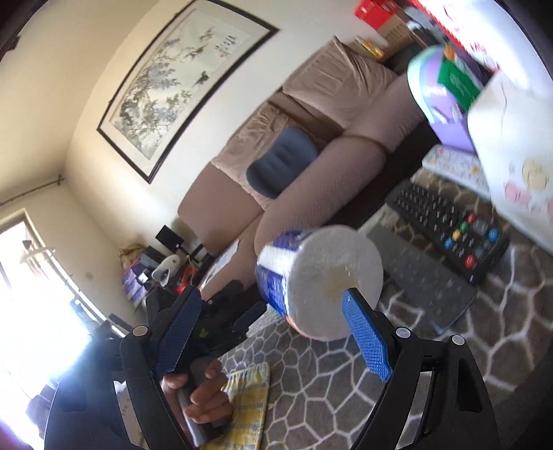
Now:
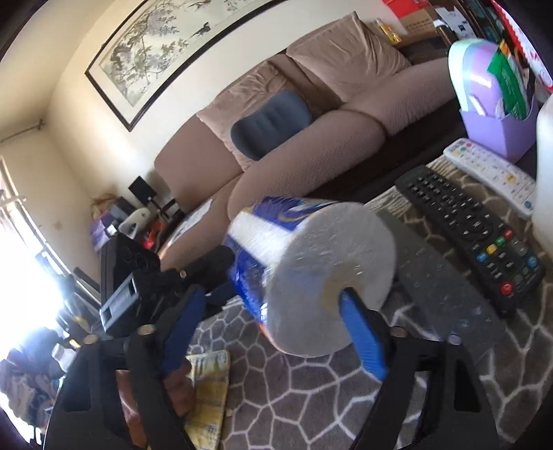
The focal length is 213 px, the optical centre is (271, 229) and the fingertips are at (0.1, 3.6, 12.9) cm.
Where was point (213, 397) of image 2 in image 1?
[255, 400]
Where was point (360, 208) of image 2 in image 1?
[341, 227]
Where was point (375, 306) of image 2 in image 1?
[372, 298]
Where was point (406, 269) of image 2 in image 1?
[393, 266]
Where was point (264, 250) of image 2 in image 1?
[282, 267]
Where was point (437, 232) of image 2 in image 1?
[418, 233]
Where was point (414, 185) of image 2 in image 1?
[398, 199]
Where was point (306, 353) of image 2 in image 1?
[324, 335]
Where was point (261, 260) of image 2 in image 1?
[281, 274]
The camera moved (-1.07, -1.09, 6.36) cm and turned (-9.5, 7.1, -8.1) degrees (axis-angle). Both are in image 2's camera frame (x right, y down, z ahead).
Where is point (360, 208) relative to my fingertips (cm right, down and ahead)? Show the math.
Match in image 1: (341, 227)
Lens distortion: small
With the camera's turn undone = (341, 227) rotated by (9.5, -7.1, 8.1) degrees = (315, 200)
Disparity in x = 315 - 360 = -45 px
Pixels from centre = 315 - 271 = 44 px
Depth = (focal length * move right - pixels from centre * move ahead) / disparity = (213 * (-1.07) - 44 * 6.36) / (-45) = (-227.91 - 279.84) / (-45) = -507.75 / (-45) = 11.3 cm
Right of the camera ≈ 5.1 cm
Down from the camera ≈ -1.2 cm
Offset = (right, down, depth) - fingertips = (5.1, -1.2, 11.3) - (0.1, 3.6, 12.9) = (5.0, -4.8, -1.6) cm
Between the fingers? no
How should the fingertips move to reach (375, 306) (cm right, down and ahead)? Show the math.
Match in image 1: (372, 298)
Lens distortion: large, but it has little effect on this depth
With the camera's turn undone = (372, 298) rotated by (9.5, -7.1, 8.1) degrees = (331, 269)
Disparity in x = 331 - 375 = -44 px
Pixels from centre = 331 - 271 = 60 px
Depth = (focal length * move right - pixels from centre * move ahead) / disparity = (213 * (-1.07) - 60 * 6.36) / (-44) = (-227.91 - 381.6) / (-44) = -609.51 / (-44) = 13.9 cm
Right of the camera ≈ 7.8 cm
Down from the camera ≈ 5.8 cm
Offset = (right, down, depth) - fingertips = (7.8, 5.8, 13.9) - (0.1, 3.6, 12.9) = (7.7, 2.2, 1.0) cm
Between the fingers? no
